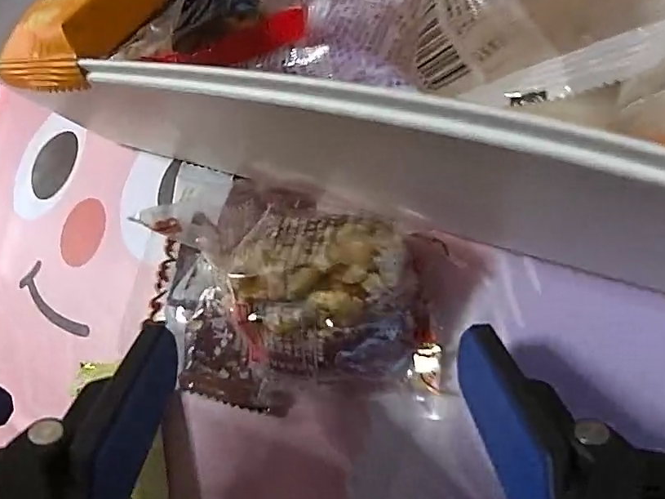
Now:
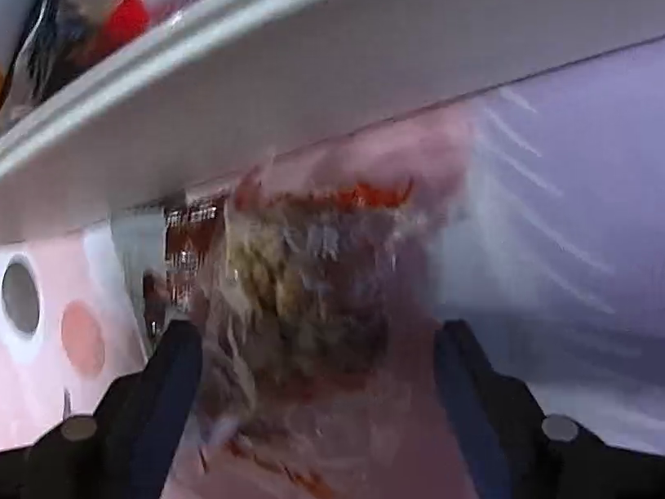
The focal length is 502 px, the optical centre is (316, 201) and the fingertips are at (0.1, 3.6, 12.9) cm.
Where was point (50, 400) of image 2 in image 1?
[20, 258]
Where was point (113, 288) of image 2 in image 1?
[136, 212]
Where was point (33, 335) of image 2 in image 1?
[44, 199]
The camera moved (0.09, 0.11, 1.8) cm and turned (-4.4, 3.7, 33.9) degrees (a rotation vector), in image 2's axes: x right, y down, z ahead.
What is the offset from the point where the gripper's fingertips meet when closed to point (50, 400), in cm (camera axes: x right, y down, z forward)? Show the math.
In image 1: (20, 258)
Lens distortion: too large to triangulate
Estimated depth ≈ 20.7 cm
Right of the camera ≈ -13.1 cm
Down from the camera ≈ 9.8 cm
From the fingertips = (right, down, depth) - fingertips = (-13.1, 9.8, 20.7) - (0.1, 3.6, 12.9) = (-13.2, 6.2, 7.8) cm
Would the fingertips close on that exact spot? no
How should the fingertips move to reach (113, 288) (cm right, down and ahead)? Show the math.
In image 1: (136, 212)
Lens distortion: too large to triangulate
Estimated depth ≈ 17.9 cm
Right of the camera ≈ -7.8 cm
Down from the camera ≈ 3.3 cm
From the fingertips = (right, down, depth) - fingertips = (-7.8, 3.3, 17.9) - (0.1, 3.6, 12.9) = (-7.9, -0.3, 5.0) cm
Would the fingertips close on that exact spot? no
